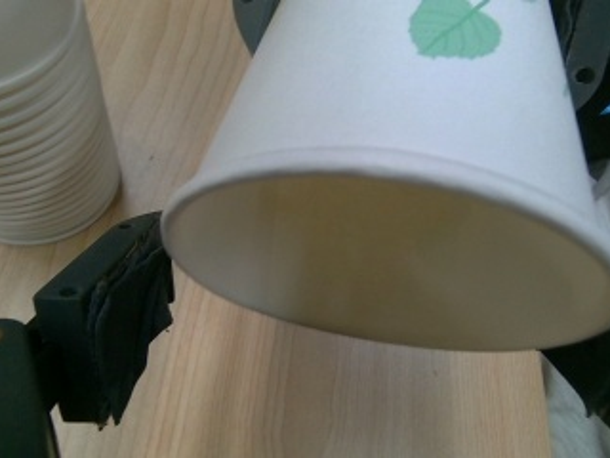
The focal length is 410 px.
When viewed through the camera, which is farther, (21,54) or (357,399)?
(357,399)

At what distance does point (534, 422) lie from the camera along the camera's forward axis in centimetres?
20.9

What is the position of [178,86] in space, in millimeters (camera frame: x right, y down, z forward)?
(-72, -81, 232)

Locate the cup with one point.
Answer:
[405,105]

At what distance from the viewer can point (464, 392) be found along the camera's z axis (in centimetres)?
20.5

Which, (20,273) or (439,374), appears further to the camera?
(439,374)

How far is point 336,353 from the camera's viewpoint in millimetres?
195

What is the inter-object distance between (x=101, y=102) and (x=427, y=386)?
7.49 inches

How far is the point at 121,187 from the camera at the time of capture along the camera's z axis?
0.20m

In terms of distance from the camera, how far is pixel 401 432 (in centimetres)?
18.8

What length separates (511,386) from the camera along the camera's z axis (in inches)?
8.40

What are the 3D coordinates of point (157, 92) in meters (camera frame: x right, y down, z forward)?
(-0.082, -0.076, 0.227)

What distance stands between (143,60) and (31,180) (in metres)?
0.12

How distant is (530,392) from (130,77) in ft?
0.89

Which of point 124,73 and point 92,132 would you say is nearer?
point 92,132

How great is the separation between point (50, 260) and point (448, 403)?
195 millimetres

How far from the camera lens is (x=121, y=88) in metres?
0.22

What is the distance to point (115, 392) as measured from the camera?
0.07m
